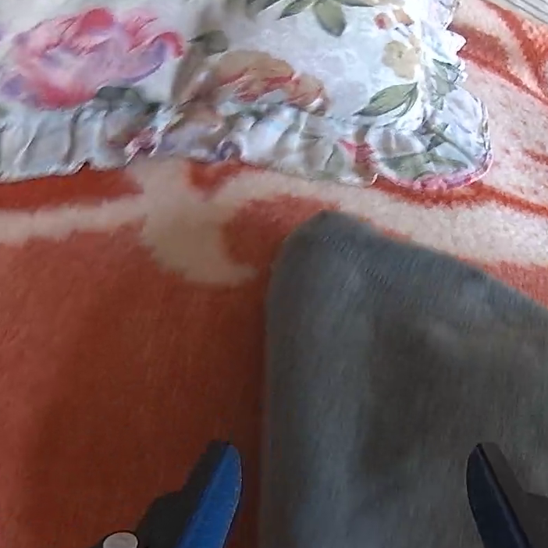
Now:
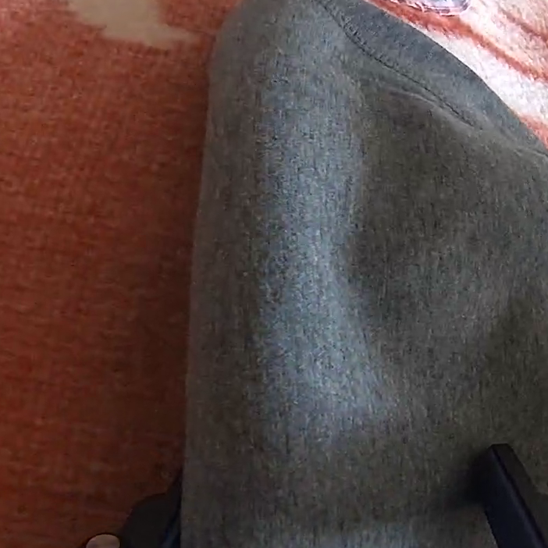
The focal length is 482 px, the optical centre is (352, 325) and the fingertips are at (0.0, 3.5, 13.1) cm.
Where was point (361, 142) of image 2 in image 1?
[377, 372]
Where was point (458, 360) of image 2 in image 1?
[457, 515]
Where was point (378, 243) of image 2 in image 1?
[392, 447]
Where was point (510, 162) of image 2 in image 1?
[486, 365]
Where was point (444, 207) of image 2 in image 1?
[432, 414]
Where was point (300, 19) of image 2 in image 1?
[322, 273]
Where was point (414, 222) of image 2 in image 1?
[410, 428]
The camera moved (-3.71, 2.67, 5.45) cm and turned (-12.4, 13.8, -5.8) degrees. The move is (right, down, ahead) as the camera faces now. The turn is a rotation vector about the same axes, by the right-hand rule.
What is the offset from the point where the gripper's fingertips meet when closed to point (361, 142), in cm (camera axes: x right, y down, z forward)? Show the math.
Match in image 1: (377, 372)
Lens distortion: too large to triangulate
Depth ≈ 11.9 cm
Right of the camera ≈ 0.2 cm
Down from the camera ≈ -4.8 cm
Offset = (right, down, depth) - fingertips = (0.2, -4.8, 11.9) - (0.0, 3.5, 13.1) = (0.2, -8.3, -1.2) cm
If I closed now, would that point be between the fingertips? no
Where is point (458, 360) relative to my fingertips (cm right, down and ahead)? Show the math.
Match in image 1: (457, 515)
Lens distortion: large, but it has little effect on this depth
Corrected for the turn = (457, 515) rotated by (12.4, -13.8, 5.8) degrees = (323, 403)
Parallax in x = 323 - 458 = -135 px
Pixels from centre = 323 - 352 = -29 px
Depth = (focal length * move right - pixels from centre * move ahead) / parallax = (482 * (-3.71) - (-29) * 5.45) / (-135) = (-1788.22 - (-158.05)) / (-135) = -1630.17 / (-135) = 12.1 cm
Right of the camera = (x - centre x) * depth / focal length = (458 - 352) * 12.1 / 482 = 2.7 cm
Down from the camera = (y - centre y) * depth / focal length = (360 - 325) * 12.1 / 482 = 0.9 cm
Offset = (right, down, depth) - fingertips = (2.7, 0.9, 12.1) - (0.0, 3.5, 13.1) = (2.7, -2.6, -1.0) cm
If I closed now, would that point be between the fingertips? no
